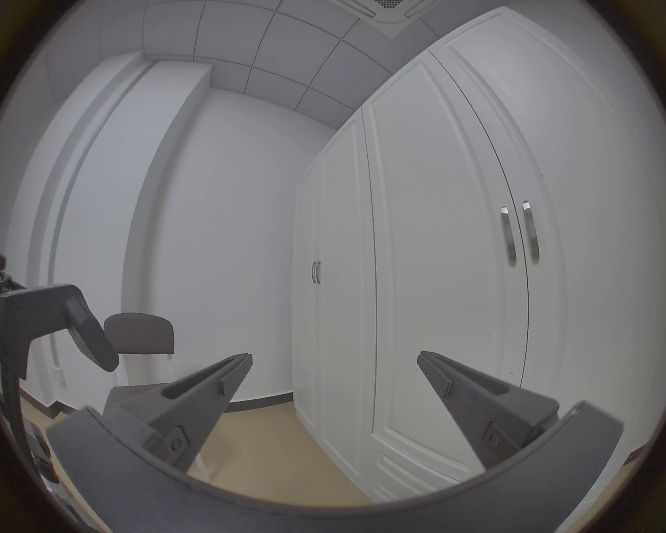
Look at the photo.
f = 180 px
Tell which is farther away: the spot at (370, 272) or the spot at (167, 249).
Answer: I think the spot at (167, 249).
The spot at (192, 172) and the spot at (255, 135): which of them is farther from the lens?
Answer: That would be the spot at (255, 135).
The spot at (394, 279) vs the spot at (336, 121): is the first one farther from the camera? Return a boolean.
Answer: False
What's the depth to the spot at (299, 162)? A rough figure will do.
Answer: That's 1.57 m.
